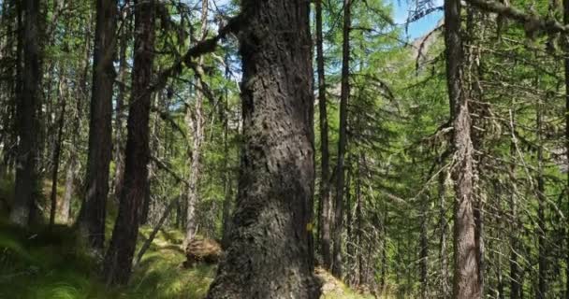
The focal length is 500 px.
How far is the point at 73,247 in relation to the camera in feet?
17.7

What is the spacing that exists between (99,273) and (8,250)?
1334 mm

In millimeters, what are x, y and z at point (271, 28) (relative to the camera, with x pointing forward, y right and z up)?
(3549, -90, 861)

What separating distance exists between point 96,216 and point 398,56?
39.1 feet

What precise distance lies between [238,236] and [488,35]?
8.61 metres

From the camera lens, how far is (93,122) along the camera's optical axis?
989 cm

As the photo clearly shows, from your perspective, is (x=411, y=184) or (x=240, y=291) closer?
(x=240, y=291)

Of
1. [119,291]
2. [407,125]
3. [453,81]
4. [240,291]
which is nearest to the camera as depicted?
[240,291]

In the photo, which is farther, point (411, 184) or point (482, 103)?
point (411, 184)

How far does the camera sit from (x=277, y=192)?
3367 mm

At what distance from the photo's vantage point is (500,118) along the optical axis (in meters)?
8.16

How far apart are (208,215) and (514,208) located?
20.7 metres

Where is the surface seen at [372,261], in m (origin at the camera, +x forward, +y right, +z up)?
(18.69, 3.31, -4.18)

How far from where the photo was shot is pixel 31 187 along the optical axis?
10422 millimetres

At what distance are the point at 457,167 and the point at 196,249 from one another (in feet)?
17.8

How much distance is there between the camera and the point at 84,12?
13.7m

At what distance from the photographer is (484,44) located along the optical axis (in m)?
9.61

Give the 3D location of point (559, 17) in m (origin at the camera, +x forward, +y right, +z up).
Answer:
(8.88, 4.88, 2.35)

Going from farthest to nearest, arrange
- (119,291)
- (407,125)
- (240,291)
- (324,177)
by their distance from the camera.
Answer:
(407,125)
(324,177)
(119,291)
(240,291)

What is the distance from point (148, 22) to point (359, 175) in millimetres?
11582

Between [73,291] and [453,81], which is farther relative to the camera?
[453,81]

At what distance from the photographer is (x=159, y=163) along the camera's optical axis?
7812mm

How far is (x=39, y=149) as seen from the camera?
13570 millimetres
